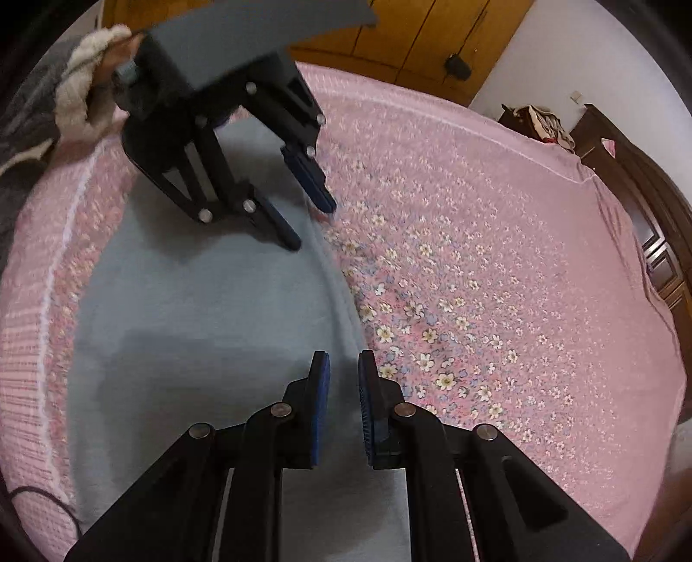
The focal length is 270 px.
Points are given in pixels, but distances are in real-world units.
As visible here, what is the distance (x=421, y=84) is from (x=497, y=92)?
2.182 ft

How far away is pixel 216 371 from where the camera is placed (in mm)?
129

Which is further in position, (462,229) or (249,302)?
(462,229)

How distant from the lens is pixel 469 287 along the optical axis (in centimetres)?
22.2

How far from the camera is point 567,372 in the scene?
0.686 ft

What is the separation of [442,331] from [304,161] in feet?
0.511

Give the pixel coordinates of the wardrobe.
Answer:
(410, 39)

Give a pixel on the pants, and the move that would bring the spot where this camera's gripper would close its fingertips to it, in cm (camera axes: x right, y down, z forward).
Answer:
(207, 336), offset (-7.9, -0.9, 0.7)

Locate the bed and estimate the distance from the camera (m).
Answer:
[540,268], 0.289 m

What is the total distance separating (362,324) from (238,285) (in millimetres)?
80

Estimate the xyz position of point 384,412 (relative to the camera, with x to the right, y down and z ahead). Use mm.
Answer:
(13, 42, 82)

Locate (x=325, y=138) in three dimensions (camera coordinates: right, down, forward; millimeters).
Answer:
(-23, -175, 278)

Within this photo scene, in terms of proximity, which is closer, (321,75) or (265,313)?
(265,313)

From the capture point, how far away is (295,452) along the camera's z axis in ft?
0.218

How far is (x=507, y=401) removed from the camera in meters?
0.169

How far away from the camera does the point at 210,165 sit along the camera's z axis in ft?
0.431

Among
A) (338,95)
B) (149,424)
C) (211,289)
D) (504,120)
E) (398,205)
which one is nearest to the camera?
(149,424)

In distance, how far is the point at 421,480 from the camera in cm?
5.1

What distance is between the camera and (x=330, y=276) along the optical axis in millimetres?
176

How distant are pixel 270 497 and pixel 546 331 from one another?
0.299m
